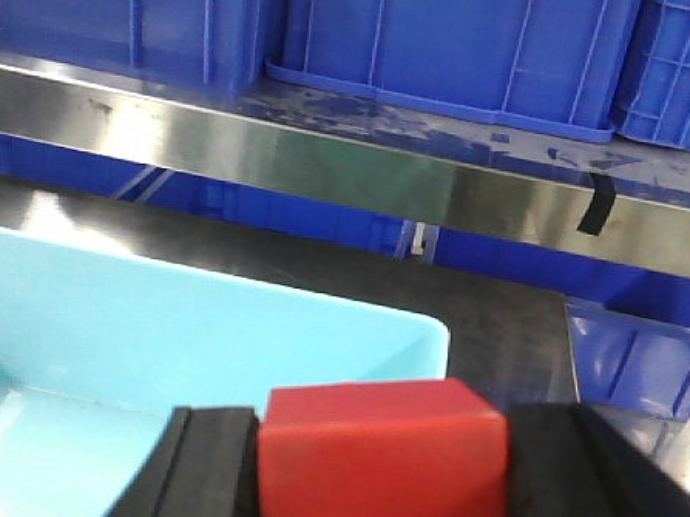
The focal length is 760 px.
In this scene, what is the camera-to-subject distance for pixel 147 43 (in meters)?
0.67

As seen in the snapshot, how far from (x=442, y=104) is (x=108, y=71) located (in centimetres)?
30.8

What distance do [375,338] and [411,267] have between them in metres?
0.24

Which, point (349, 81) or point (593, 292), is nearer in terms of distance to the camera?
point (349, 81)

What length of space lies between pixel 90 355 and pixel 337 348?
5.68 inches

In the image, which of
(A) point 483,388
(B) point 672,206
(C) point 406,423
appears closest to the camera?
(C) point 406,423

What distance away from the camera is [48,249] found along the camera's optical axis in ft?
1.37

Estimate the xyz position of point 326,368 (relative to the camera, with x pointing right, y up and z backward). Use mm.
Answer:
(-10, -61, -425)

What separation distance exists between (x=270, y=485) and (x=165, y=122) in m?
0.56

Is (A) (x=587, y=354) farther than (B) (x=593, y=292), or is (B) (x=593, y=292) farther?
(B) (x=593, y=292)

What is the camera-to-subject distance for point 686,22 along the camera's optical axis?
693 millimetres

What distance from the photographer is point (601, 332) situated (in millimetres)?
1121

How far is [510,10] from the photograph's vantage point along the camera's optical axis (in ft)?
2.32

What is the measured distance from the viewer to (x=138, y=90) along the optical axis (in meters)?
0.63

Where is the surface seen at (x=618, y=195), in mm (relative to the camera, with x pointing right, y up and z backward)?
(210, 49, -579)

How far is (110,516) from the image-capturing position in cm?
8.7

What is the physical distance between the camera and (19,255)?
0.42 metres

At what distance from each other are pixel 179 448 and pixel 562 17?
0.69m

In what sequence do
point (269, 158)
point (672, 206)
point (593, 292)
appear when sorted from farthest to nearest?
point (593, 292) → point (269, 158) → point (672, 206)

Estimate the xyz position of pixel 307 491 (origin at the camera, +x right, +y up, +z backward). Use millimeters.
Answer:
(-5, -30, -97)

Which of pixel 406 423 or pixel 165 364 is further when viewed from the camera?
pixel 165 364

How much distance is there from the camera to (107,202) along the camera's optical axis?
673mm

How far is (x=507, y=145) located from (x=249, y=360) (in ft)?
1.16
